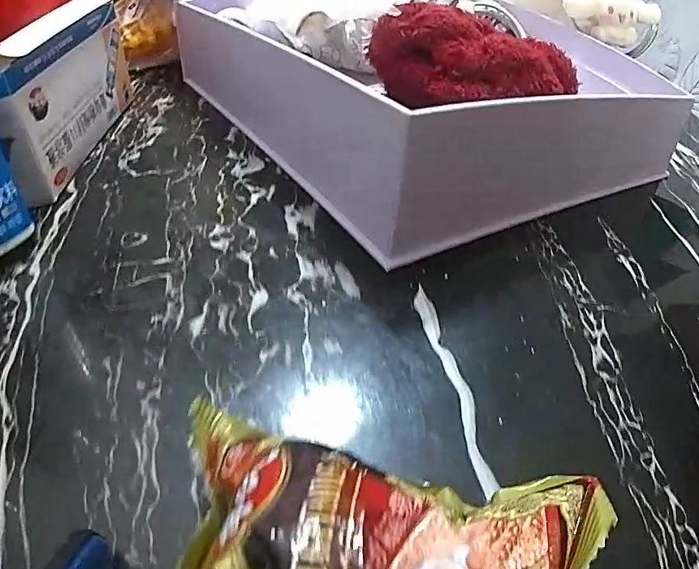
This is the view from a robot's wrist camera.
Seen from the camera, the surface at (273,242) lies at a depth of 18.3 cm.
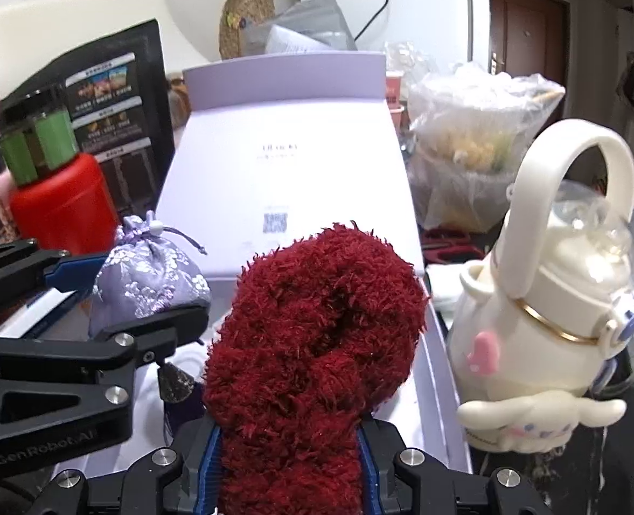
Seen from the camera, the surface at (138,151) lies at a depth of 31.1 cm.
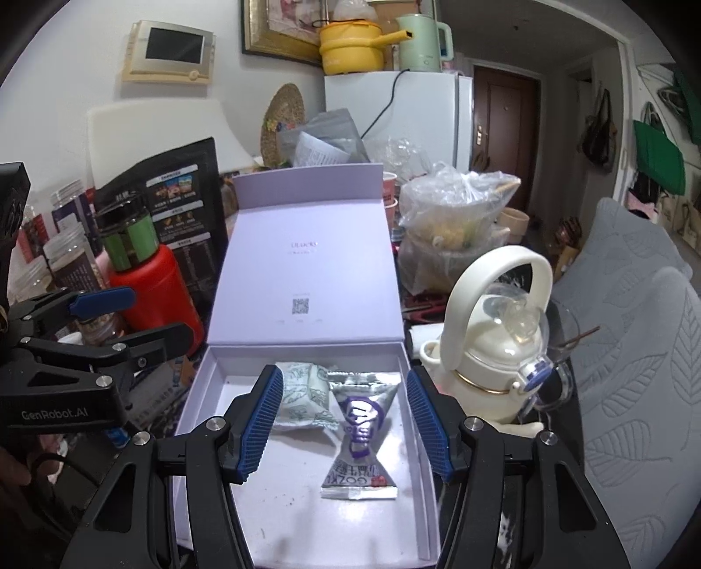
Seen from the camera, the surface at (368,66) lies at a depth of 65.4 cm.
